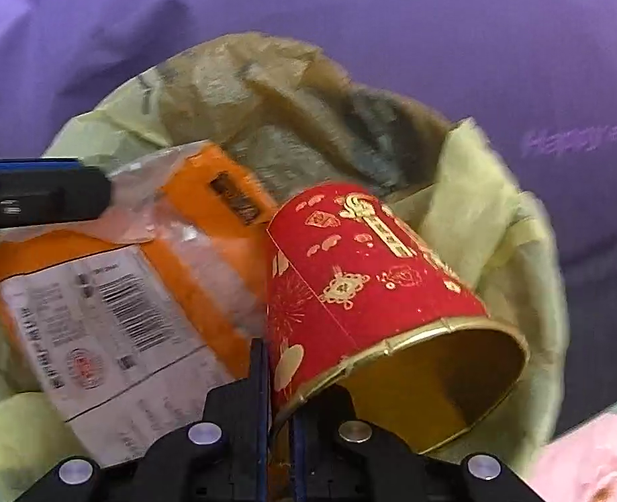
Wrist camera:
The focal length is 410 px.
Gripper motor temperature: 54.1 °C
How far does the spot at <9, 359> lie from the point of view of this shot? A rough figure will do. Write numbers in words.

One hundred nineteen millimetres.

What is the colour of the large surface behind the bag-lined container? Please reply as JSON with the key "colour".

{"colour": "purple"}

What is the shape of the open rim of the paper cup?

Round

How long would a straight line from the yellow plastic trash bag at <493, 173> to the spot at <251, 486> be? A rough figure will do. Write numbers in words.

One hundred thirty-nine millimetres.

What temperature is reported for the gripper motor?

The gripper motor temperature is 54.1 °C.

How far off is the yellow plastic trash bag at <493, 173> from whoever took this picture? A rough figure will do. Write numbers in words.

One hundred fifty-one millimetres.

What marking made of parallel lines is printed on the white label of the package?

A black barcode

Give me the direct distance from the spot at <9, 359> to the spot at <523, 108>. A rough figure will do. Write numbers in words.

Three hundred forty-five millimetres.

